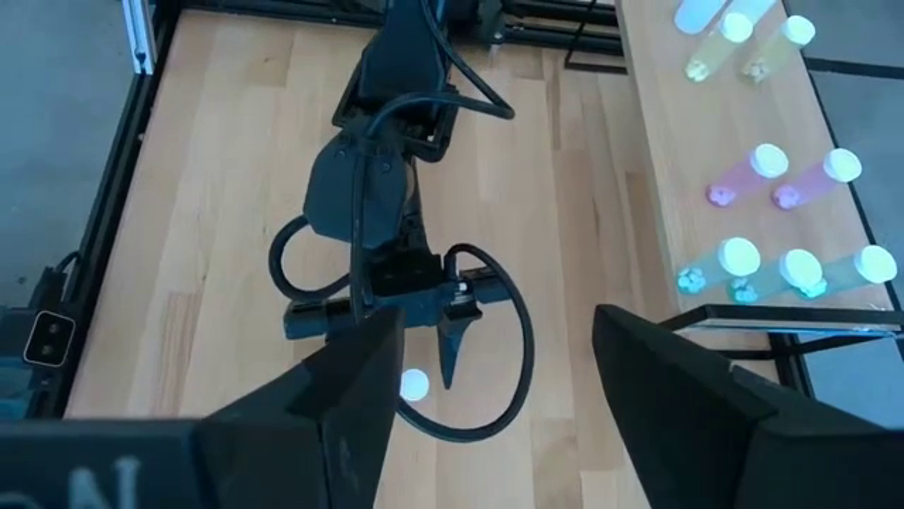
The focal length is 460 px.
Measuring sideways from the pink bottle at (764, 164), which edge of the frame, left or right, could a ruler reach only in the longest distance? Left
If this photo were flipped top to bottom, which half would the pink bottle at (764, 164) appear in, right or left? Right
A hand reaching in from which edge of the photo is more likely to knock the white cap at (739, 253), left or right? Right
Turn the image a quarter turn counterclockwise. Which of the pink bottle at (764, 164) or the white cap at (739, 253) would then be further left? The pink bottle
